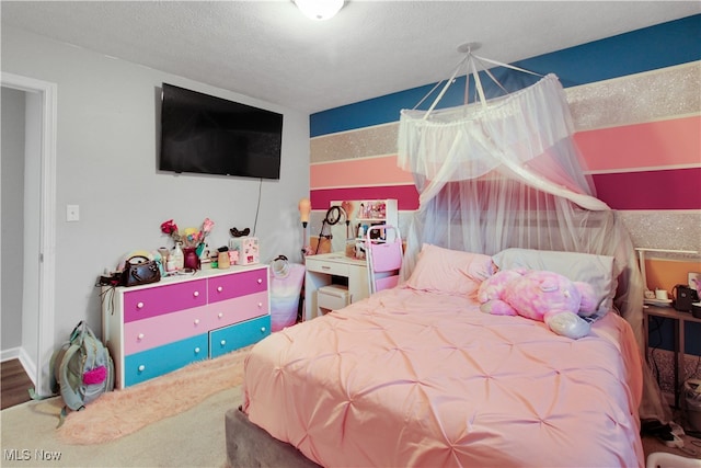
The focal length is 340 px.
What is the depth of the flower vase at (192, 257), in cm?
304.7
